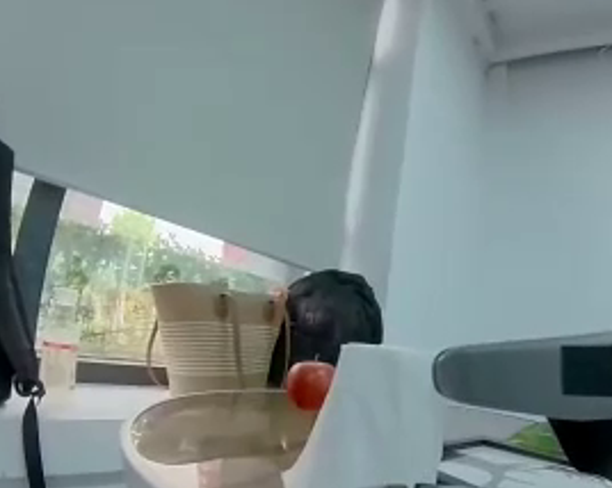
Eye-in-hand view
Looking at this photo, what's the depth of pixel x=243, y=53 in feet? A rough figure will do. Number only. 4
Looking at this photo, what's the depth of pixel x=393, y=14 in feet? A rough figure will do. Number only. 5
Looking at this photo, what's the depth of pixel x=231, y=238 in feet? A rough figure will do. Number only. 3
Looking at this photo, what's the depth of pixel x=423, y=49 in feet? A rough figure will do. Number only. 5
